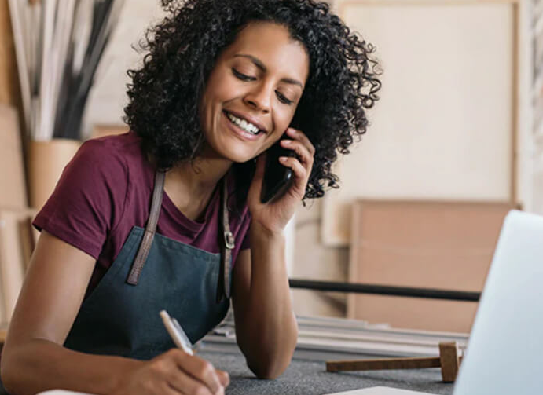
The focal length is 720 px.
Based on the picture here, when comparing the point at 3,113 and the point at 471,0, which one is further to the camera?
the point at 471,0

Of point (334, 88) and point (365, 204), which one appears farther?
point (365, 204)

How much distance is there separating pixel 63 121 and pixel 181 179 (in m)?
2.23

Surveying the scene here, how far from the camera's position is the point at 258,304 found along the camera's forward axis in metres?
1.50

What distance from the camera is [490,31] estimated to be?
14.0 ft

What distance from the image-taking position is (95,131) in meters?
3.60

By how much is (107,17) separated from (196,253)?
234 cm

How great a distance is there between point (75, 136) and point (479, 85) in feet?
7.76

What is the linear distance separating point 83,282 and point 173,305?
0.85 feet

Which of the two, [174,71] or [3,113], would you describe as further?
[3,113]

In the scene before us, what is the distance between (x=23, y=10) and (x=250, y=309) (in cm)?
243

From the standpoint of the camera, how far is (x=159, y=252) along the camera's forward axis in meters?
1.31

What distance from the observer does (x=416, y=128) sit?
4343 millimetres

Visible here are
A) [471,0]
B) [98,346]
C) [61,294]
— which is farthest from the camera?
[471,0]

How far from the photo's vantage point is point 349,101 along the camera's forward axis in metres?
1.60

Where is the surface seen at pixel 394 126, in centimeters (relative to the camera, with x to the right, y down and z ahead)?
(74, -43, 435)

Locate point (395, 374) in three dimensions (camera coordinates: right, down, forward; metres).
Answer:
(0.26, 0.37, 1.49)

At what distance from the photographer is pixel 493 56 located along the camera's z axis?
429 centimetres

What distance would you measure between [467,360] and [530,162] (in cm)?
383

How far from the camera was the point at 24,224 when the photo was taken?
126 inches

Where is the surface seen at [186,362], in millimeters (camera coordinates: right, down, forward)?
(-95, 184, 801)

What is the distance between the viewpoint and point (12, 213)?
124 inches

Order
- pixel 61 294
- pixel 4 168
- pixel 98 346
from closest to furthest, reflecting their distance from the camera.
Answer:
pixel 61 294 < pixel 98 346 < pixel 4 168
